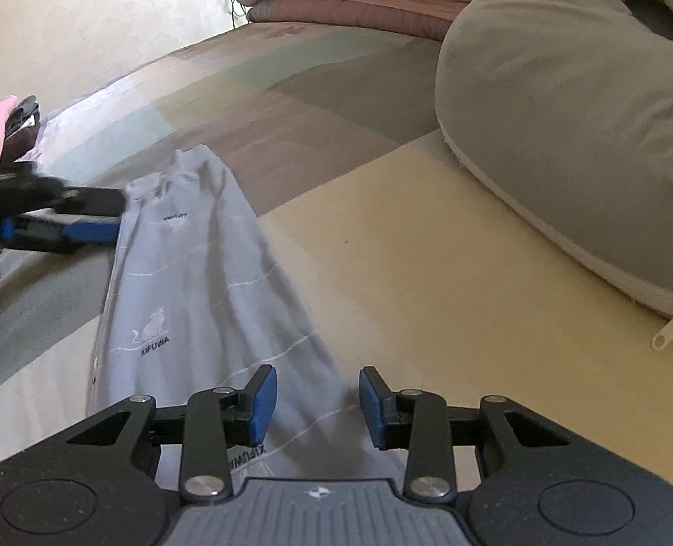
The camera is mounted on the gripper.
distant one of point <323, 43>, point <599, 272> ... point <323, 43>
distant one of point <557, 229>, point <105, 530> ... point <557, 229>
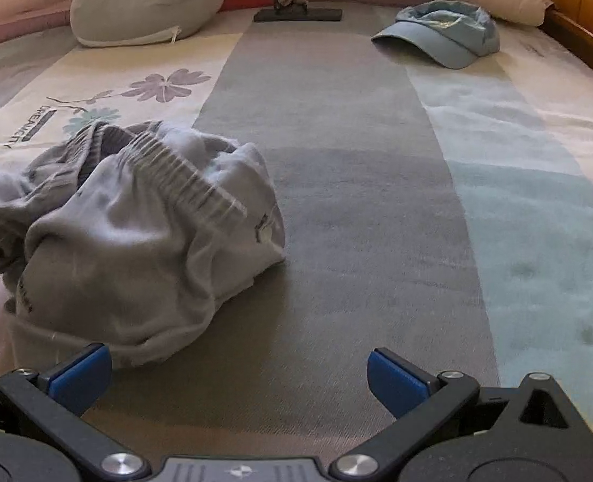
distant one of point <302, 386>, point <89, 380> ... point <302, 386>
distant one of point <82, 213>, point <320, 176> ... point <320, 176>
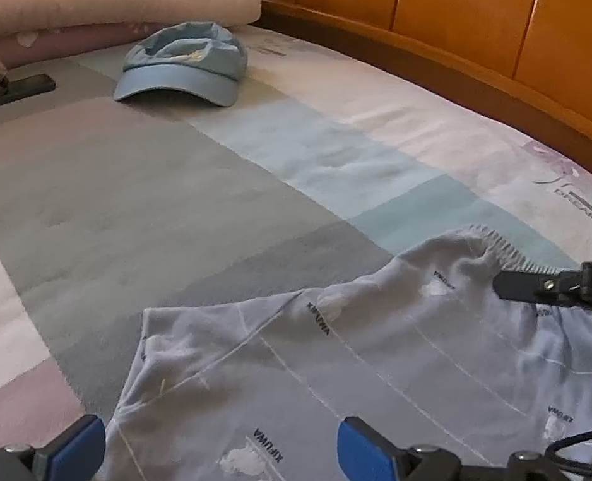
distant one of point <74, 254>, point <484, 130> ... point <484, 130>
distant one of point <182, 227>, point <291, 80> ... point <291, 80>
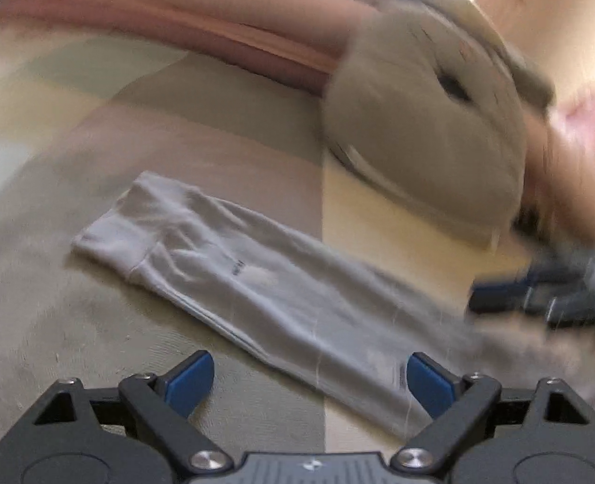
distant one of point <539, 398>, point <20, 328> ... point <20, 328>
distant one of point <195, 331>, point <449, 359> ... point <449, 359>
